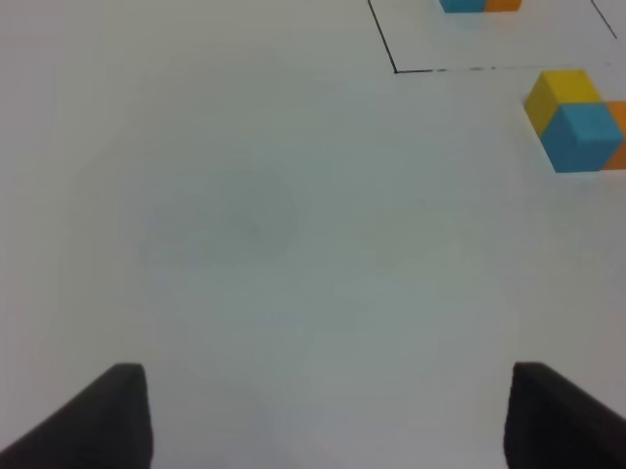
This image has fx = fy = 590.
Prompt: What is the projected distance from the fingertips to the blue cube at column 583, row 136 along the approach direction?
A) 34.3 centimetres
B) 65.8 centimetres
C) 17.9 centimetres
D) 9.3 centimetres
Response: A

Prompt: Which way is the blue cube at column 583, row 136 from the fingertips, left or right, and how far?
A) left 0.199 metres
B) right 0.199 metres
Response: B

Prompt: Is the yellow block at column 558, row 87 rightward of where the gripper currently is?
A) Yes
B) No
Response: A

